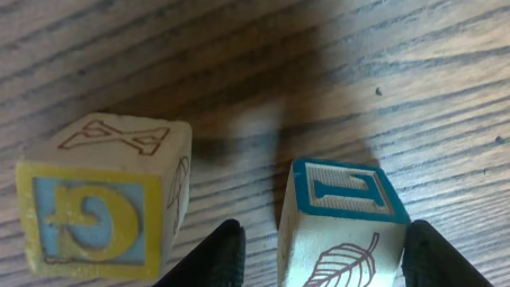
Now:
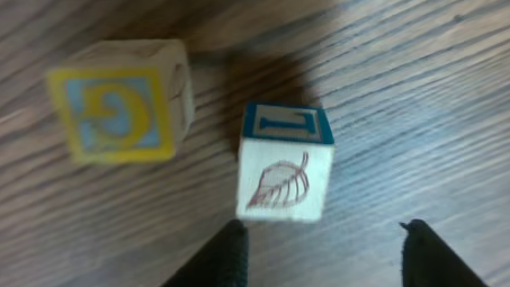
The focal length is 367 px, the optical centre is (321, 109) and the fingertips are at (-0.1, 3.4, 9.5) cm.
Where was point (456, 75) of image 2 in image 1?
[487, 198]
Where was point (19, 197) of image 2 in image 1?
out of view
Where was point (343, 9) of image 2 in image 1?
[379, 115]
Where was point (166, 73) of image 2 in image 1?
[168, 178]
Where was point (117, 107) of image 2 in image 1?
[98, 213]
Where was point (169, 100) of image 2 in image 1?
[167, 208]
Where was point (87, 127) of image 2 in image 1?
[53, 232]
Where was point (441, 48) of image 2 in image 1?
[476, 169]
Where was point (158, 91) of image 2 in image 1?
[155, 201]
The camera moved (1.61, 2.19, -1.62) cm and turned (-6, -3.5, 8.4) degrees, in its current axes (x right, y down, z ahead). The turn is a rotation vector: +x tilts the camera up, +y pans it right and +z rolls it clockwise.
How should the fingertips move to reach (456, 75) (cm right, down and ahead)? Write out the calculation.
In image 1: (487, 198)
Lens distortion: small
With the camera's turn undone = (487, 198) rotated by (6, 3.5, -8.4) degrees = (520, 133)
Parallax in x = 520 − 456 = 64 px
Pixels from centre = 520 − 321 = 199 px
Depth = (focal length × move right − pixels from centre × move ahead) ÷ parallax = (367 × 1.61 − 199 × (-1.62)) ÷ 64 = (590.87 − (-322.38)) ÷ 64 = 913.25 ÷ 64 = 14.3 cm
Right of the camera = (x − centre x) × depth ÷ focal length = (456 − 321) × 14.3 ÷ 367 = 5.3 cm
Down from the camera = (y − centre y) × depth ÷ focal length = (75 − 109) × 14.3 ÷ 367 = -1.3 cm
From the fingertips = (right, down, depth) − fingertips = (5.3, -1.3, 14.3) − (-0.1, 3.4, 9.5) = (5.4, -4.7, 4.8) cm
If I closed now, would that point be between the fingertips? no
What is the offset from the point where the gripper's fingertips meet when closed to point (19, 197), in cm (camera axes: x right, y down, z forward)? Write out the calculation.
In image 1: out of view, so can't triangulate
Estimated depth ≈ 14.5 cm
Right of the camera ≈ -12.1 cm
Down from the camera ≈ 3.5 cm
From the fingertips = (right, down, depth) − fingertips = (-12.1, 3.5, 14.5) − (-0.1, 3.4, 9.5) = (-12.0, 0.1, 5.0) cm
If I closed now, would that point be between the fingertips? no
